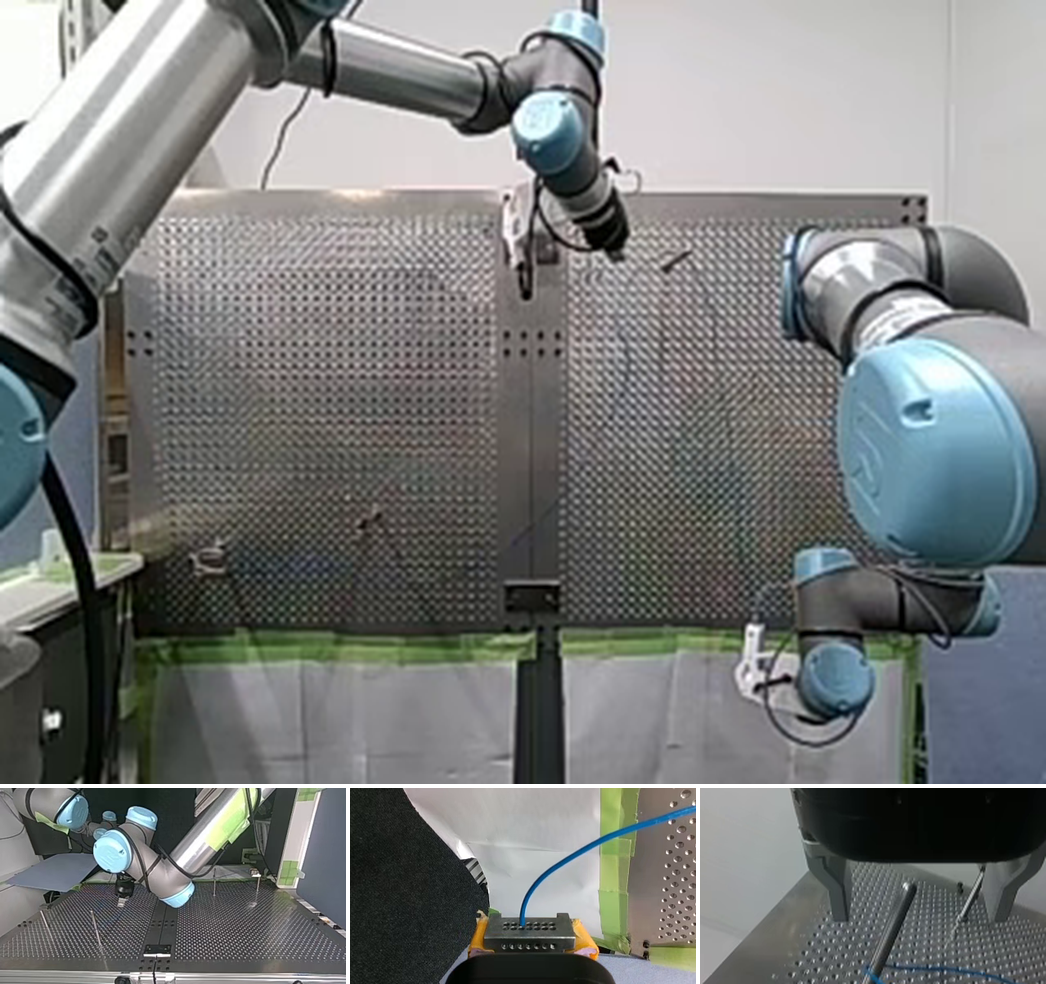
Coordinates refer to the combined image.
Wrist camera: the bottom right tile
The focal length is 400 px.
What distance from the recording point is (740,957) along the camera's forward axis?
15.56 inches

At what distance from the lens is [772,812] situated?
1.275 meters

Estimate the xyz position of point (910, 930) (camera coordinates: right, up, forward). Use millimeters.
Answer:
(51, -62, 549)

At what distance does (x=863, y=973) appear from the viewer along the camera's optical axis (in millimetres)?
431

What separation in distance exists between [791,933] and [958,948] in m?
0.229

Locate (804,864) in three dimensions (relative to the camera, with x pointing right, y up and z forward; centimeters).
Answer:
(-22.6, 7.0, 133.4)

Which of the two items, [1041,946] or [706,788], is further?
[706,788]

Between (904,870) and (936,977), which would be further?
(904,870)

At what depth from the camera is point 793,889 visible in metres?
0.544

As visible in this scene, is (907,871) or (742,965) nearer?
(742,965)

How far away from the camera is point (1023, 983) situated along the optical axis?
0.517 m

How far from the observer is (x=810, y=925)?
48.2cm

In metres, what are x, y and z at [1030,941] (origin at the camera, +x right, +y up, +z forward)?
(0.257, -0.090, 0.640)

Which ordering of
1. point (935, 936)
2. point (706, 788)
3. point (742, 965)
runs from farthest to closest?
point (706, 788), point (935, 936), point (742, 965)

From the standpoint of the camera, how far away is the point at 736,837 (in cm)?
133.0

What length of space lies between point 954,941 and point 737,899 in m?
1.048

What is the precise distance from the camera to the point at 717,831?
4.373 ft

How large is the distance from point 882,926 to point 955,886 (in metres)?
0.270

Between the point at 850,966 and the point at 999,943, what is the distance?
271 millimetres

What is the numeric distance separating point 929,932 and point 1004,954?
11.7cm

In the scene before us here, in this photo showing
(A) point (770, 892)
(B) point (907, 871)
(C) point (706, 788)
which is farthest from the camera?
(A) point (770, 892)

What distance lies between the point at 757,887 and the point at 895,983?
105.3cm

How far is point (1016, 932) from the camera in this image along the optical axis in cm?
65.3
